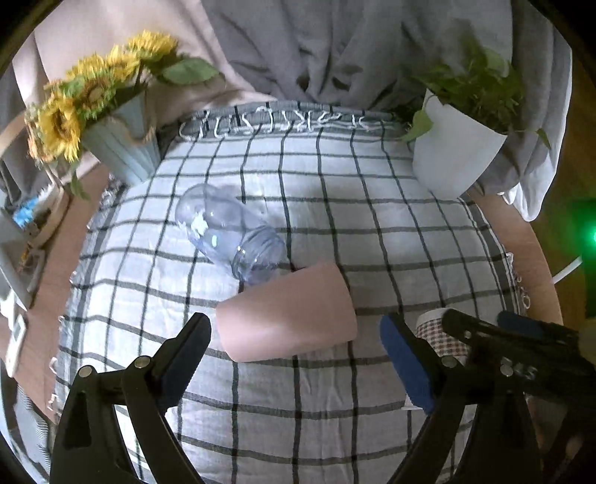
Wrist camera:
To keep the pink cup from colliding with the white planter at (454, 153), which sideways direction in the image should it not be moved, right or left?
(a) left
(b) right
b
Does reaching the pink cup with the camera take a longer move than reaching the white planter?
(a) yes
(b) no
b
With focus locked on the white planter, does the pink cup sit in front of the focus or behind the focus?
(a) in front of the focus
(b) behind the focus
a
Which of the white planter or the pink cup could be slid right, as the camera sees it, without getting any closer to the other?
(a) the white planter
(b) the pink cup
a
